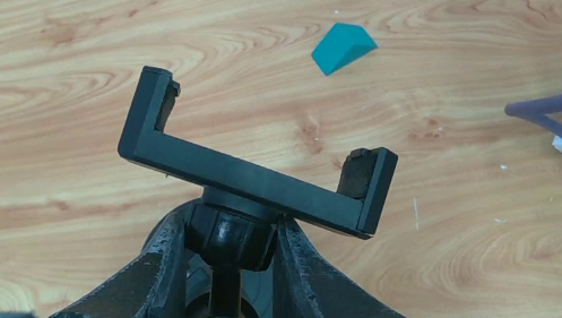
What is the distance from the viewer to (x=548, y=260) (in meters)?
0.34

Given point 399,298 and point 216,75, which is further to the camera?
point 216,75

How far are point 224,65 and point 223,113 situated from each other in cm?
4.7

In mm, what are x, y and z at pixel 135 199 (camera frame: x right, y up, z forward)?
(-117, -33, 383)

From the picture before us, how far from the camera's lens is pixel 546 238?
34.3cm

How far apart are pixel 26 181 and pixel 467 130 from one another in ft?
1.17

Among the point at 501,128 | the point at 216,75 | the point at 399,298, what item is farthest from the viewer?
the point at 216,75

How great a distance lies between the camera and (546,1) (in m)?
0.41

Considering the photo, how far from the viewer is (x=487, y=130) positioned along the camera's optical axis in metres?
0.38

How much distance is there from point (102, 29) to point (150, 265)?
40.3 cm

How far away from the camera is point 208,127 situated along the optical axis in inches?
15.71

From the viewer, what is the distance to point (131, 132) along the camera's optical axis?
0.13 meters

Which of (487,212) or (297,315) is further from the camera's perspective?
(487,212)

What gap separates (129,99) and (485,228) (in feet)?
0.98

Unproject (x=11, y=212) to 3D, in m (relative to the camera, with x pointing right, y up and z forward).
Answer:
(-0.226, -0.044, 0.390)

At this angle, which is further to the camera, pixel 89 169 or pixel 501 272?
pixel 89 169

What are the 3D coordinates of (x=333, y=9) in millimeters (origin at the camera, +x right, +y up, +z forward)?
(44, 128, 428)

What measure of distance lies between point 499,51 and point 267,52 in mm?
183

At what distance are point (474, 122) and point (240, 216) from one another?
29.3cm

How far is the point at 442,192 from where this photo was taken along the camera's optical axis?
0.36 m

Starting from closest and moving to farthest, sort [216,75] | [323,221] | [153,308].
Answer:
[153,308]
[323,221]
[216,75]

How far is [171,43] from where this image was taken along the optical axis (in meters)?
0.43

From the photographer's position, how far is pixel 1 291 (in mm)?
366
